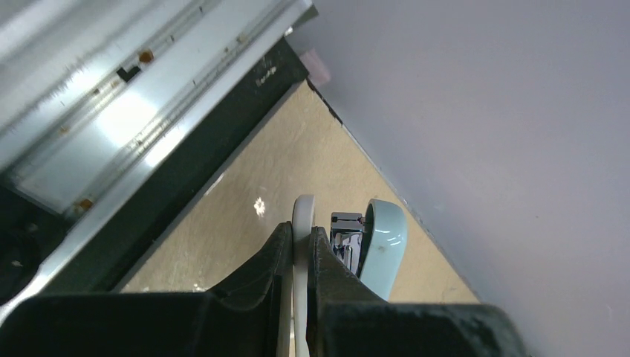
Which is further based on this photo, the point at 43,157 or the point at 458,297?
the point at 458,297

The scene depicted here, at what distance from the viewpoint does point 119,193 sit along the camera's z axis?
17.5 cm

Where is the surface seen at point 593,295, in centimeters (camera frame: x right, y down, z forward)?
(25.5, 10.7, 29.5)

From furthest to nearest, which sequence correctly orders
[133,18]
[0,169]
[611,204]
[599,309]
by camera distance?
[599,309]
[611,204]
[133,18]
[0,169]

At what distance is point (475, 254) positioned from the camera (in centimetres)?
35.0

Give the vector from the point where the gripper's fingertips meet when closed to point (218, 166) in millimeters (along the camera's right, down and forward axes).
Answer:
(-58, -33, 60)

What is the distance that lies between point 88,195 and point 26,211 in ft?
0.082

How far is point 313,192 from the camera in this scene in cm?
24.5

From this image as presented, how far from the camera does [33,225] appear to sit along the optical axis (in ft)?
0.505

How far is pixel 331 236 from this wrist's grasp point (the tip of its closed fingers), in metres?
0.015

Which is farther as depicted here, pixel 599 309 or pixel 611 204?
pixel 599 309

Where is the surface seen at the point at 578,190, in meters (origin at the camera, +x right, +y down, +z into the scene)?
(0.168, 0.007, 0.205)

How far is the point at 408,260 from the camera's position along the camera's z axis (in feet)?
1.011

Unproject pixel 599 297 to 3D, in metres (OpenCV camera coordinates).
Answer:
(0.258, 0.107, 0.291)

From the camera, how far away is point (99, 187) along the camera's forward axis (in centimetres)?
17.0

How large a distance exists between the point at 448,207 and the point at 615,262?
0.127 meters

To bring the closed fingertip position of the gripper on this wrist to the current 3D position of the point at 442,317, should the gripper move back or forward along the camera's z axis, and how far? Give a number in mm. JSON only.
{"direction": "back", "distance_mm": 116}

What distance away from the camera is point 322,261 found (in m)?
0.099

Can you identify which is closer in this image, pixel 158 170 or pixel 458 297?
pixel 158 170

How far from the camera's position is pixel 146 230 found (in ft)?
0.617

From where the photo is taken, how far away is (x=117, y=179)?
17.4 cm

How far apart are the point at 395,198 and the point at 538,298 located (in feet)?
0.707

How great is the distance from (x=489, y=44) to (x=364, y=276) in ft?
0.437

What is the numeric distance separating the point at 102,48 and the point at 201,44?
51mm

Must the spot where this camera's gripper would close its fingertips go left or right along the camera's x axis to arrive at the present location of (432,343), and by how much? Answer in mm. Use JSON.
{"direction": "right", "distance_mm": 18}

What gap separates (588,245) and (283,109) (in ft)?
0.833

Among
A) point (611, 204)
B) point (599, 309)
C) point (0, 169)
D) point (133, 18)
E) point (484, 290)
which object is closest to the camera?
point (0, 169)
